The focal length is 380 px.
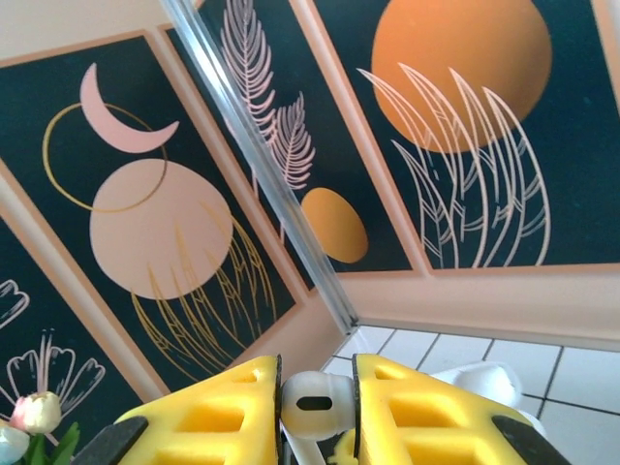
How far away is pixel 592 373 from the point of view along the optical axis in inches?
19.22

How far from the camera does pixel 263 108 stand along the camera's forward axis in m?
0.752

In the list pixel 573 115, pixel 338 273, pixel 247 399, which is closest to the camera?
pixel 247 399

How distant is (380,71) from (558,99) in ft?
0.766

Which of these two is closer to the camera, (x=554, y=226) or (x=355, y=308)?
(x=554, y=226)

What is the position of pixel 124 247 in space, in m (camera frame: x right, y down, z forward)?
(-0.313, 0.019, 0.644)

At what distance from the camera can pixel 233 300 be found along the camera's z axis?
761 mm

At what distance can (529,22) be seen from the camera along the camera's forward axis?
411mm

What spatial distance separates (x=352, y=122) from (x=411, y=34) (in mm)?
168

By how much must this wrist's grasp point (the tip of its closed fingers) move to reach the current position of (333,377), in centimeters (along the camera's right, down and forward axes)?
(0.4, 0.0, 0.1)

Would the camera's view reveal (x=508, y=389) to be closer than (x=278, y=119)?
Yes

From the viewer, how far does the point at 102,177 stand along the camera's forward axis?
63.1 cm

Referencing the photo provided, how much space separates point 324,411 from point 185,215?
0.676 m

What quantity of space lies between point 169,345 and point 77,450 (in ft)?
0.634

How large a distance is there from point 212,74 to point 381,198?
1.361 ft

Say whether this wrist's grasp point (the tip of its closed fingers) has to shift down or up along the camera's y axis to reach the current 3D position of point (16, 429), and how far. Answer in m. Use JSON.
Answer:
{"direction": "down", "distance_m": 0.182}

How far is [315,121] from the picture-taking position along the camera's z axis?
0.684m

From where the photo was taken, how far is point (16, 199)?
0.554m

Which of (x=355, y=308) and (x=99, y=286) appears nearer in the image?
(x=99, y=286)

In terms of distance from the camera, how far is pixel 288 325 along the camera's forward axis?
83.3 cm

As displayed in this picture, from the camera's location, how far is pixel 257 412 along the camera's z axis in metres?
0.065

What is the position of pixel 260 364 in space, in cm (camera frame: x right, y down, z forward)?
(-1.1, 2.8, 8.4)

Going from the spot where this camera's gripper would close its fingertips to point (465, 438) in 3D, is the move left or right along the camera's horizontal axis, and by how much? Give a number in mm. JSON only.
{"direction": "right", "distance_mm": 21}

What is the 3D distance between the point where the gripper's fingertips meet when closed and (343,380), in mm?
6

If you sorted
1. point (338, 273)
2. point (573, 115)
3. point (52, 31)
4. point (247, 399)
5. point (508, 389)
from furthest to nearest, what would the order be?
point (338, 273) > point (52, 31) > point (573, 115) > point (508, 389) > point (247, 399)

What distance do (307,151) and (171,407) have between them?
0.698m

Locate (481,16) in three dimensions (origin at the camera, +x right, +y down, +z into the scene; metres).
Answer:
(0.199, -0.253, 0.436)
